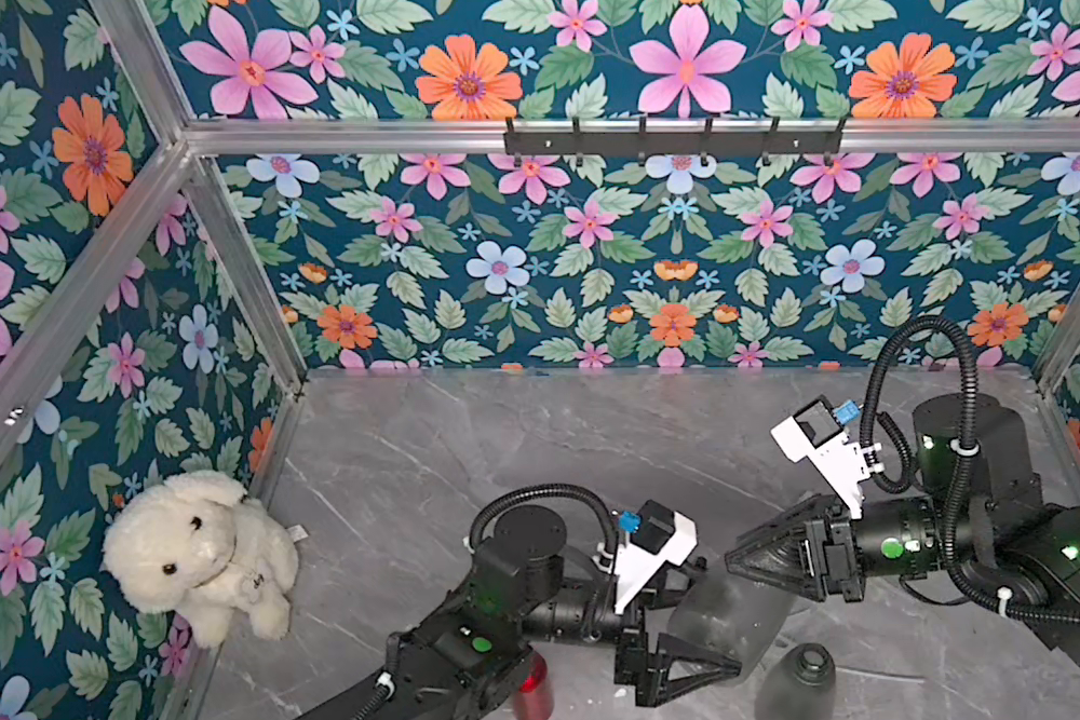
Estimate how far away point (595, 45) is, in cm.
88.0
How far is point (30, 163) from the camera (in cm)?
74.8
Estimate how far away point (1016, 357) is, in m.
1.250
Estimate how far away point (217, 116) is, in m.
0.944
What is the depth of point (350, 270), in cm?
112.2
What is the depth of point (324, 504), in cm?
108.2
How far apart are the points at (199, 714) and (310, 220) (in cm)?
62.9
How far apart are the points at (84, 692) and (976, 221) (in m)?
1.200
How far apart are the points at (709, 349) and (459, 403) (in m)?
0.393
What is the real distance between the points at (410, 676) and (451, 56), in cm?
68.8
